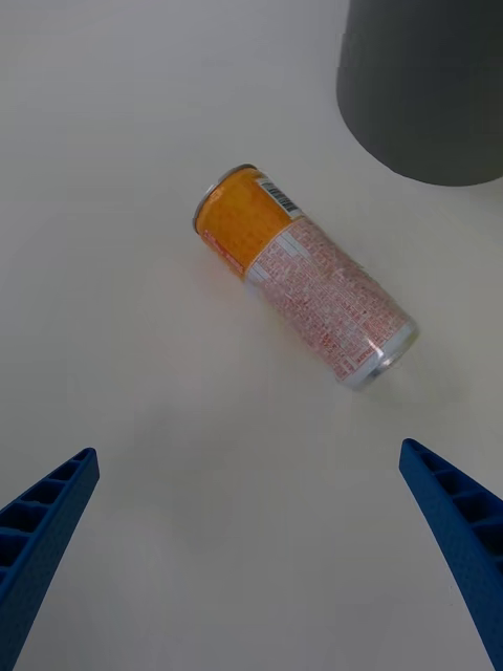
the can est. width:
5 cm
longest side of the can:
13 cm
camera-to-can distance:
22 cm
